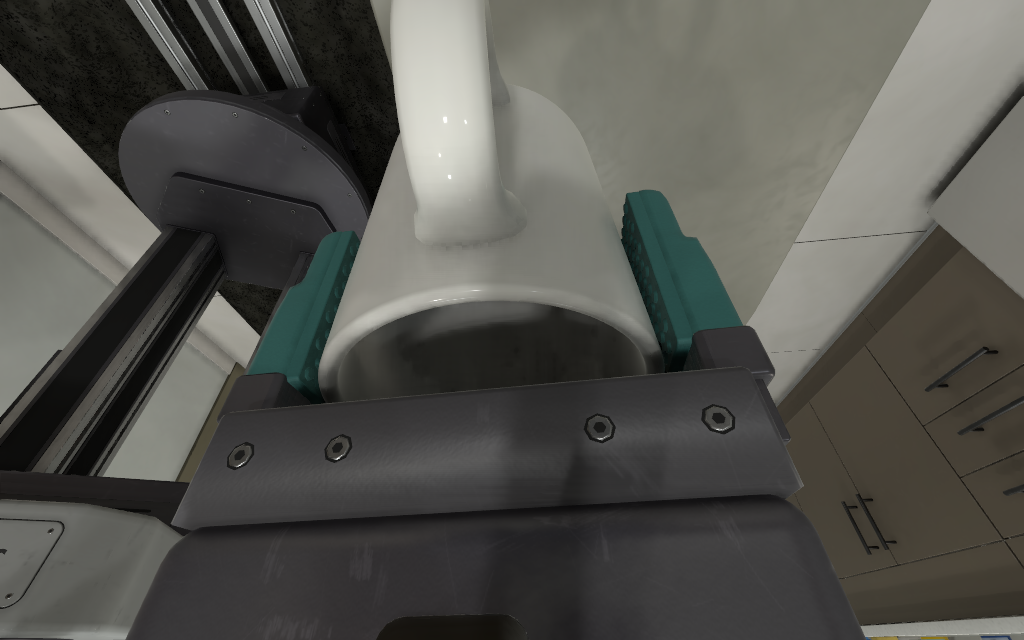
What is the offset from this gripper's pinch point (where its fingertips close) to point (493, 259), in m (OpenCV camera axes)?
(0.002, 0.009, -0.060)

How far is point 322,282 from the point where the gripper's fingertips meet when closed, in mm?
52

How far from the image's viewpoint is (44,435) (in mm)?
525

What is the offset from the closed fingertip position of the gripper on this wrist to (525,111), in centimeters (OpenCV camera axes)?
(0.9, -4.0, -1.6)

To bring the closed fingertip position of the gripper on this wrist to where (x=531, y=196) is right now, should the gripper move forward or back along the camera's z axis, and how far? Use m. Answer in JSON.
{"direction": "back", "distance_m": 0.045}

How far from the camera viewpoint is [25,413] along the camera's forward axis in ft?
1.75

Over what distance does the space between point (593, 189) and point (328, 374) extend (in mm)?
78

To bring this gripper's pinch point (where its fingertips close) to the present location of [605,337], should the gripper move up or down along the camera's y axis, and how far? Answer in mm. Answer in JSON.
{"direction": "down", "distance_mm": 25}

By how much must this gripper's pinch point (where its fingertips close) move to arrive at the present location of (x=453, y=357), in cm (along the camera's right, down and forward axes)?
(-1.6, 3.3, 1.3)

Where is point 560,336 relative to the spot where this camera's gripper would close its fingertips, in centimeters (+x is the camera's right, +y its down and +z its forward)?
(2.2, 2.6, 1.2)

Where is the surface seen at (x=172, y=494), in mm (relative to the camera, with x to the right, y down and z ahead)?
(-427, 220, 501)

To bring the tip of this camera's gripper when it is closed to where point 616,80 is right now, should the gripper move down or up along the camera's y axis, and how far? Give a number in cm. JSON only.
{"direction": "up", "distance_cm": 20.6}

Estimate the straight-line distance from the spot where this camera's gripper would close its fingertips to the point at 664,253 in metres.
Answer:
0.06

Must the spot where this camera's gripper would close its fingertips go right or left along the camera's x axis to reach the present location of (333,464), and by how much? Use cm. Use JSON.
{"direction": "left", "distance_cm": 2.4}

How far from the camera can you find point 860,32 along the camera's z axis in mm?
353

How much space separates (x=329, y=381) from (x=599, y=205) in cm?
7.6

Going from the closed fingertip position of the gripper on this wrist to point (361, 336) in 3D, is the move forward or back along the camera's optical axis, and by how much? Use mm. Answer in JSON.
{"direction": "back", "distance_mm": 57}

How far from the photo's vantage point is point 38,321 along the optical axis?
0.99 m

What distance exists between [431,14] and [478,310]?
0.11 meters

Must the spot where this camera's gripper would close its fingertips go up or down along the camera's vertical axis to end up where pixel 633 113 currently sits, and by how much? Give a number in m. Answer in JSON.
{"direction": "up", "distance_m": 0.188}
